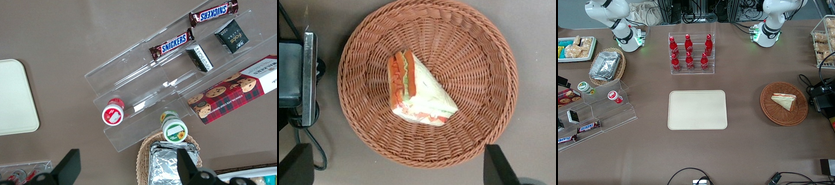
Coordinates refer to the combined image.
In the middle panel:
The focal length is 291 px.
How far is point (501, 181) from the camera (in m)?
0.114
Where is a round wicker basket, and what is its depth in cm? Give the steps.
Position in the image: (480, 51)
Opposite edges: (338, 82), (517, 82)
Size in the image = 517 − 338 = 179 px
Real size ≈ 29.0 cm
Depth = focal length × real size ÷ size in the image = 291 × 29.0 ÷ 179 = 47.1 cm
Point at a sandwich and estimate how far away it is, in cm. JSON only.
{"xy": [416, 92], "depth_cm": 39.8}
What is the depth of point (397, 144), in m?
0.519
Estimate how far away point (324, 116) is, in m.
0.552
